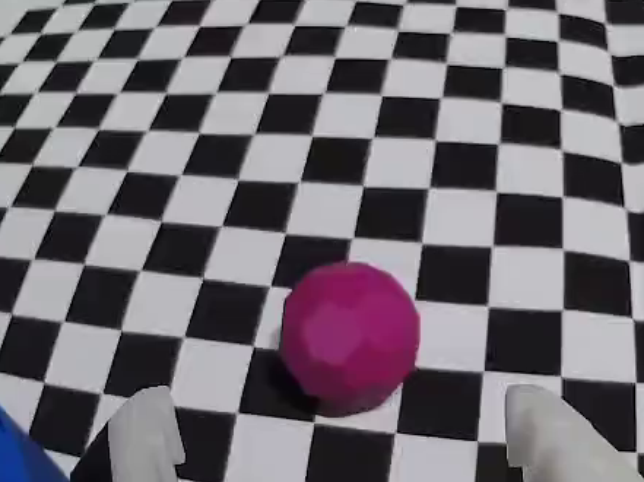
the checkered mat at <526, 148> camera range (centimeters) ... 24.6
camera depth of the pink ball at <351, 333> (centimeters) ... 17.5
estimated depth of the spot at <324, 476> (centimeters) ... 18.5
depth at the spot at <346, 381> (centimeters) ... 17.7
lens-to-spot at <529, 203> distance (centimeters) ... 23.1
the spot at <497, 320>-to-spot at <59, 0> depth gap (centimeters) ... 13.4
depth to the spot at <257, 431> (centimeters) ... 19.5
